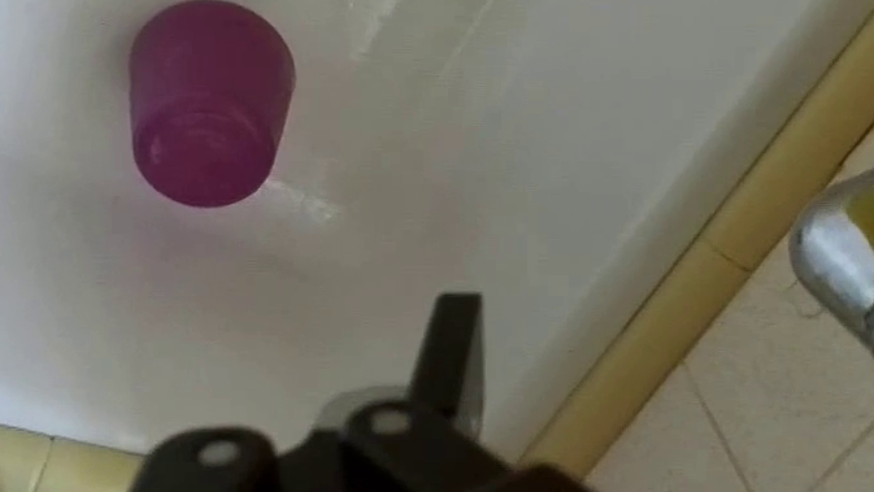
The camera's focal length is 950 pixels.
(1) Moving the purple cup @ (211, 65) the least distance sideways to touch a side border, which border, right or left, would it touch?
Solution: Left.
(2) Of the two upright gridlines in a rule-of-thirds overlay, which one, left or right, is closer to the purple cup @ (211, 65)?
Solution: Left.
